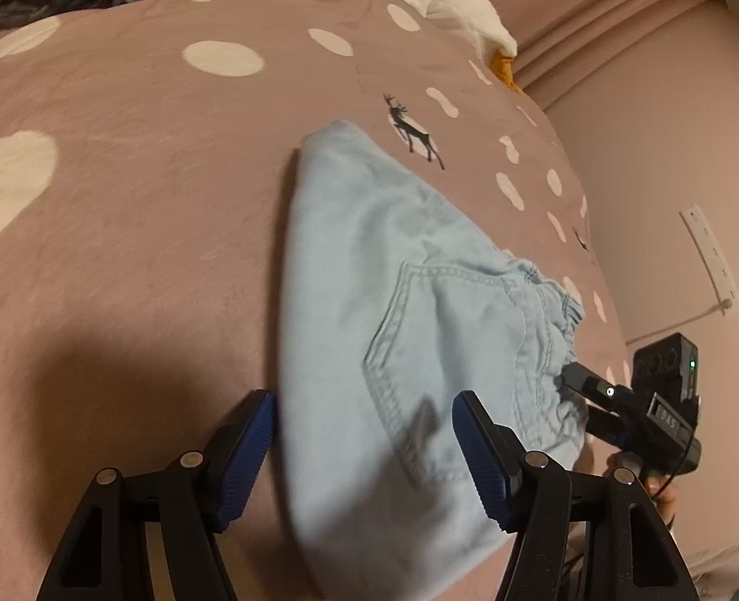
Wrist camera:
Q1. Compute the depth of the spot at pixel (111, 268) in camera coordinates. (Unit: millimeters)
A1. 88 mm.

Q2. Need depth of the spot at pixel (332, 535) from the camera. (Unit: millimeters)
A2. 87 mm.

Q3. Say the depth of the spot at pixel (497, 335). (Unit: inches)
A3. 6.1 in.

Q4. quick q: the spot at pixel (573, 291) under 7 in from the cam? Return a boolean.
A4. False

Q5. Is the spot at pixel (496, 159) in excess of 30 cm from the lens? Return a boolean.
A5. True

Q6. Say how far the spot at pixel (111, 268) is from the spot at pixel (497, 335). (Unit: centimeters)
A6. 17.5 cm.

